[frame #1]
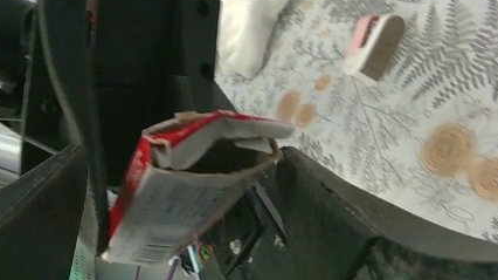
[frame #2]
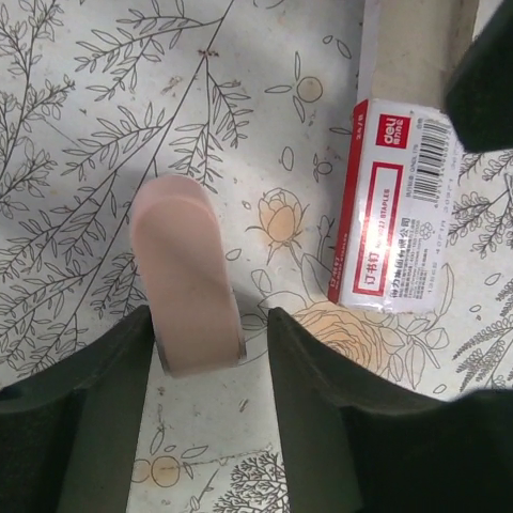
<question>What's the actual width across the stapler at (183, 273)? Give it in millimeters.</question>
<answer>22</answer>
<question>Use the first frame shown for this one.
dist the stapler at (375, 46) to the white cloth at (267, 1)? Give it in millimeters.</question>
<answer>210</answer>
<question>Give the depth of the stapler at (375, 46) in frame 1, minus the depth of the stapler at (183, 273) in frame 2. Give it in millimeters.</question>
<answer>291</answer>
